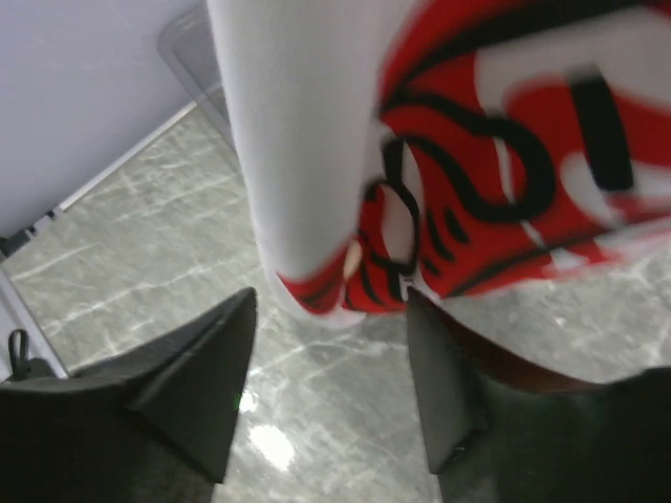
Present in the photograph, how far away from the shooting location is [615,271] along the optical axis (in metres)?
0.43

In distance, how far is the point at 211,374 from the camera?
0.312ft

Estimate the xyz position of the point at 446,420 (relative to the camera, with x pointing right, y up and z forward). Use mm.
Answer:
(20, -34, 81)

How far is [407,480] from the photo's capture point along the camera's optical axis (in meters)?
0.38

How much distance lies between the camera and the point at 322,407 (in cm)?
40.9

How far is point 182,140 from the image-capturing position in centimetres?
53.7

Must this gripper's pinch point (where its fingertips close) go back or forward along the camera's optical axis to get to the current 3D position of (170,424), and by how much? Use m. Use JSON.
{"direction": "back", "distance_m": 0.075}

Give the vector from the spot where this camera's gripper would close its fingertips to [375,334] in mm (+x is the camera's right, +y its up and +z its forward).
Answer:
(39, -70, 279)

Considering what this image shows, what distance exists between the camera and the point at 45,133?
1.598ft

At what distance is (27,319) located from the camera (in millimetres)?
467

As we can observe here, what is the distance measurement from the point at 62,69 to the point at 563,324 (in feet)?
1.98

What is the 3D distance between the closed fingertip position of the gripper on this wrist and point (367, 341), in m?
0.29

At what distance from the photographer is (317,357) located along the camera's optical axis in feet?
1.40

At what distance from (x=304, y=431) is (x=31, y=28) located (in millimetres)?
485

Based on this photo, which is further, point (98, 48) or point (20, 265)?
point (20, 265)

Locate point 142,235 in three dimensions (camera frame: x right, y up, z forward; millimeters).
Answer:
(-243, 17, 494)

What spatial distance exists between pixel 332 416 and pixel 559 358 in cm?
23.1

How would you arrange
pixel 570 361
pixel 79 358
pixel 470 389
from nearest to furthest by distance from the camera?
pixel 470 389 < pixel 570 361 < pixel 79 358

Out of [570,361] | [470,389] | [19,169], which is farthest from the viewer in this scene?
[19,169]

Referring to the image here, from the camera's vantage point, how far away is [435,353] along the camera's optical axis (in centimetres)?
9.0

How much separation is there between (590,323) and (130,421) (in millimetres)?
453

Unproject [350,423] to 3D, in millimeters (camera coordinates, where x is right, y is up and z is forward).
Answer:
(7, -170, 401)

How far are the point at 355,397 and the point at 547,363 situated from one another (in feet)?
0.63

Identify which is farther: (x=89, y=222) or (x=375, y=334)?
(x=89, y=222)

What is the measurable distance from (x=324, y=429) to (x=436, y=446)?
0.34 meters

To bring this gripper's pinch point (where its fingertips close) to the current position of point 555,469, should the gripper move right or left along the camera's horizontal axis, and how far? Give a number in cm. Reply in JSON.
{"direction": "right", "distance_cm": 3.0}
